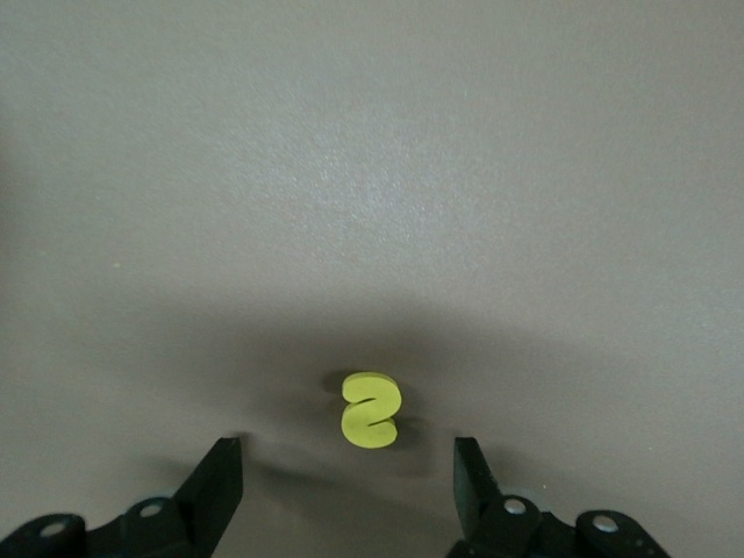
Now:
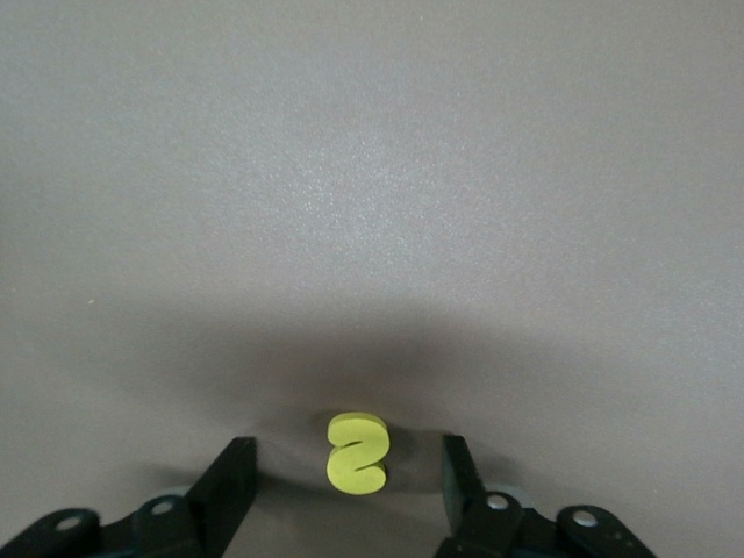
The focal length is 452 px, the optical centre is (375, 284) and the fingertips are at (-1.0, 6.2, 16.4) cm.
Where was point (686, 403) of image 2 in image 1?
[683, 394]
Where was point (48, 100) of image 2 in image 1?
[75, 70]
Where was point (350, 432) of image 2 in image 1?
[364, 389]
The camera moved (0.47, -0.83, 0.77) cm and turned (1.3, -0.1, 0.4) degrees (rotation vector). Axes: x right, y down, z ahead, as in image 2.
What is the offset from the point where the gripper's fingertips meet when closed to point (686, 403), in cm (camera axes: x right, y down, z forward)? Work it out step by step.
In image 1: (683, 394)
Lens distortion: small
Without the rotation = (683, 394) rotated by (-1.3, 0.1, -0.4) degrees = (687, 403)
Parallax in x = 687 - 686 = 1 px, too small to triangulate
Estimated depth ≈ 15.2 cm
Right of the camera ≈ 10.6 cm
Down from the camera ≈ 4.1 cm
Offset = (right, down, depth) - fingertips = (10.6, 4.1, 15.2) - (-1.0, 6.2, 16.4) = (11.6, -2.1, -1.2) cm
If I closed now, would that point be between the fingertips? no
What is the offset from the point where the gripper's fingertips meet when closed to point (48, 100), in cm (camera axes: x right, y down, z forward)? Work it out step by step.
In image 1: (75, 70)
Lens distortion: small
Without the rotation = (75, 70) rotated by (-1.3, 0.1, -0.4) degrees = (78, 85)
Parallax in x = 78 - 48 = 30 px
Pixels from centre = 78 - 375 = -297 px
Depth = (focal length * move right - pixels from centre * move ahead) / parallax = (452 * 0.47 - (-297) * 0.77) / 30 = (212.44 - (-228.69)) / 30 = 441.13 / 30 = 14.7 cm
Right of the camera ≈ -10.8 cm
Down from the camera ≈ -6.0 cm
Offset = (right, down, depth) - fingertips = (-10.8, -6.0, 14.7) - (-1.0, 6.2, 16.4) = (-9.8, -12.2, -1.7) cm
If I closed now, would that point be between the fingertips? no
